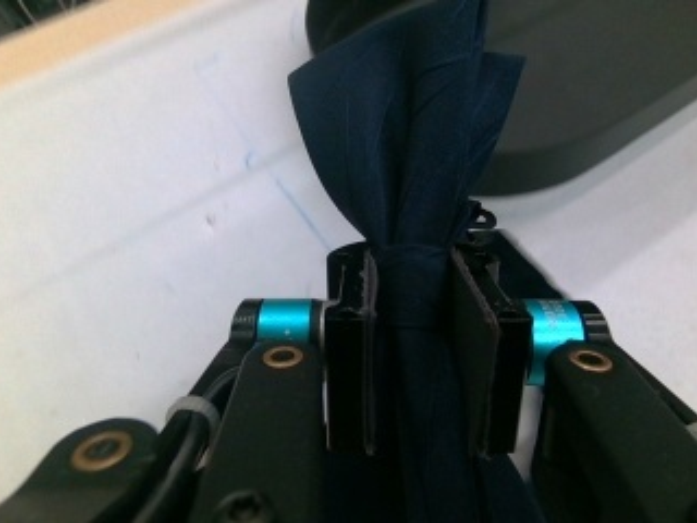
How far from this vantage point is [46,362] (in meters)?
0.176

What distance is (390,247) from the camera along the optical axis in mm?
85

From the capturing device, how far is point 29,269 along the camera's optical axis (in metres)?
0.195

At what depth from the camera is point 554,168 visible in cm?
18.0

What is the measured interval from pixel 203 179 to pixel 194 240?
0.101 ft

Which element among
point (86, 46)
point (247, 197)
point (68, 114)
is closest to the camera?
point (247, 197)

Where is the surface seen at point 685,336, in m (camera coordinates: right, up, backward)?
(0.119, -0.027, -0.162)

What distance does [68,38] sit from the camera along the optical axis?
0.937 ft

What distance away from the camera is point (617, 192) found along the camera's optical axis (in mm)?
191

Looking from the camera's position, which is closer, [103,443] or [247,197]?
[103,443]

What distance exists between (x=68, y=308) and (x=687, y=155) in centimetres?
26.1

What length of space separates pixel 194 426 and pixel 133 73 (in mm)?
234

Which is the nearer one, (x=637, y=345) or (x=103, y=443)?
(x=103, y=443)

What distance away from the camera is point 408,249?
84 mm

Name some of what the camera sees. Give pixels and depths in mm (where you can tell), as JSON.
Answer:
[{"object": "dark blue cloth", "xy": [412, 140], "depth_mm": 83}, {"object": "tray", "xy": [639, 88]}]

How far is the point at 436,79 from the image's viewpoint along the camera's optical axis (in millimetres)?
82

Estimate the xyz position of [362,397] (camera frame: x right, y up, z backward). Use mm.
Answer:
(2, -21, -73)

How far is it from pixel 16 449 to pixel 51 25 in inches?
10.15
